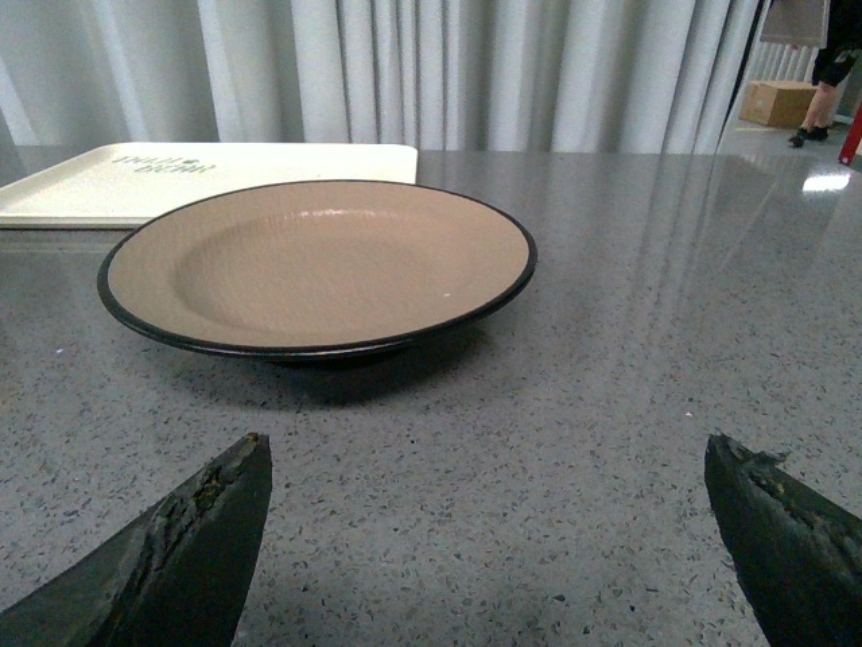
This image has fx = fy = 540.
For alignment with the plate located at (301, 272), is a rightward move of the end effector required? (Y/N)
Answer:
N
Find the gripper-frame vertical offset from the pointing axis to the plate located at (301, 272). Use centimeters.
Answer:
The up/down move of the end effector in its own frame that lines it up with the plate located at (301, 272) is 6.3 cm down.
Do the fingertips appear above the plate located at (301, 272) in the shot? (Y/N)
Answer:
N.
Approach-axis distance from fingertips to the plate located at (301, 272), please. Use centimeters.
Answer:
The forward distance from the fingertips along the gripper's axis to the plate located at (301, 272) is 22.3 cm.
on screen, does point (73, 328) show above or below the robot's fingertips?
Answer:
In the frame, point (73, 328) is above the robot's fingertips.
